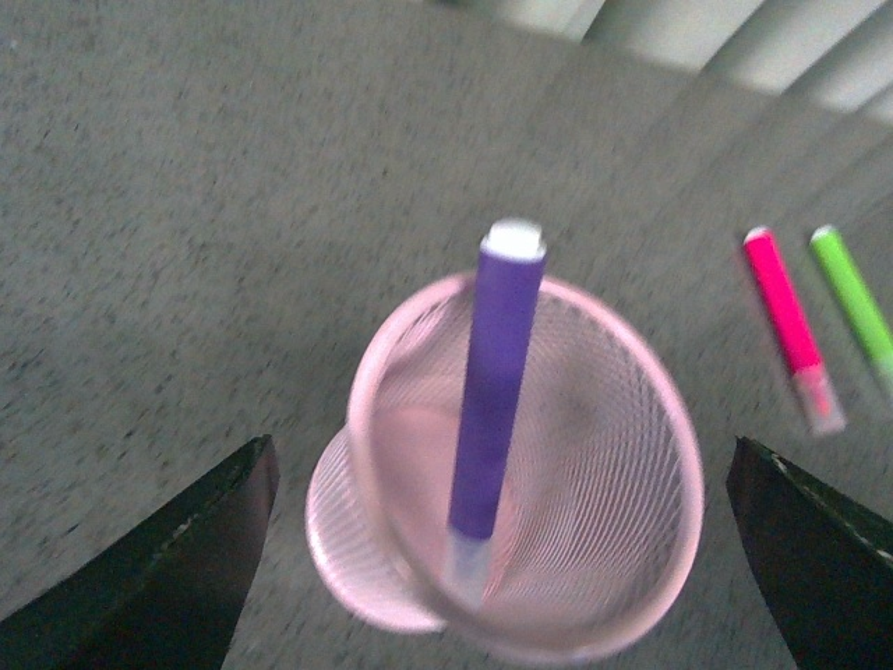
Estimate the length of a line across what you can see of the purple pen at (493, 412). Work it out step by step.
Actual size ≈ 1.3 cm
Edges: (462, 407), (515, 416)
Size in the image = √((515 − 462)² + (416 − 407)²) = 54 px
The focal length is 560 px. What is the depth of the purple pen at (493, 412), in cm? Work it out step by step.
Distance = focal length × actual size ÷ size in the image = 560 × 1.3 ÷ 54 = 13.5 cm
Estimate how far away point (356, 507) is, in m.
0.105
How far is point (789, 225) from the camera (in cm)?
39.8
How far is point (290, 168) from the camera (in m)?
0.262
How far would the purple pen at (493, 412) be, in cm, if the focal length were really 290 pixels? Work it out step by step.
Distance = focal length × actual size ÷ size in the image = 290 × 1.3 ÷ 54 = 7.0 cm
